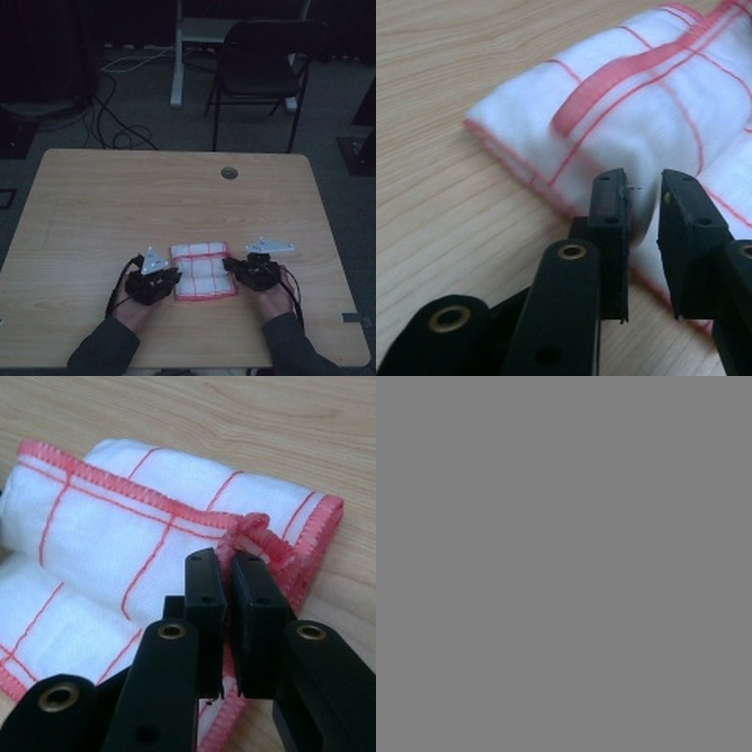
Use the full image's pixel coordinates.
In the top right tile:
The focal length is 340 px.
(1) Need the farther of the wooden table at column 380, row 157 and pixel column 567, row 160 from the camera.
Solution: The wooden table at column 380, row 157
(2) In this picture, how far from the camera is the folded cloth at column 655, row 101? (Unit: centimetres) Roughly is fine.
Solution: About 12 cm
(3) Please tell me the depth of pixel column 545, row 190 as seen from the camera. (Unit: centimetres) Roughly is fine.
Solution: About 13 cm
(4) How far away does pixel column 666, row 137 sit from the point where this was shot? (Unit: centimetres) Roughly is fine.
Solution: About 11 cm
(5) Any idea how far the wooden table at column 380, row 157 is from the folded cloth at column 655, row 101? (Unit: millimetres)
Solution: About 113 mm
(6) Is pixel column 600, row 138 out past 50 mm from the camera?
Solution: Yes
